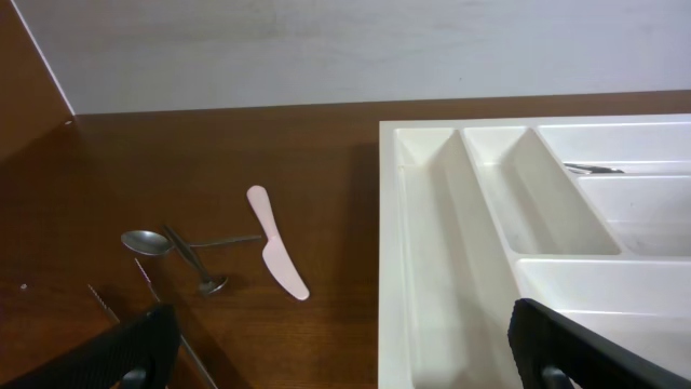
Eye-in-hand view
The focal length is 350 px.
What lateral correction lines the TCP up with the pale plastic knife @ (276, 259)? I need to move sideways to line up with the pale plastic knife @ (276, 259), and the move is 6 centimeters to the left.
Which way is the handle @ (257, 196), left or right of the gripper jaws? Relative to the end effector, the handle @ (257, 196) falls on the left.
In the direction the gripper is pointing, how far off is the utensil @ (212, 284)? The gripper's remaining advance to be level with the utensil @ (212, 284) is 17 centimeters.
How far in front of the end effector tip, along its axis, is the handle @ (257, 196)? The axial distance from the jaws to the handle @ (257, 196) is 29 centimeters.
how far do I still have to push forward to be even with the pale plastic knife @ (276, 259) The pale plastic knife @ (276, 259) lies ahead of the gripper tips, along the gripper axis, by 19 centimeters.
Give the horizontal offset in the image from the fingertips to the utensil @ (212, 284). The lateral shift required before the jaws line up with the utensil @ (212, 284) is 12 centimeters to the left.
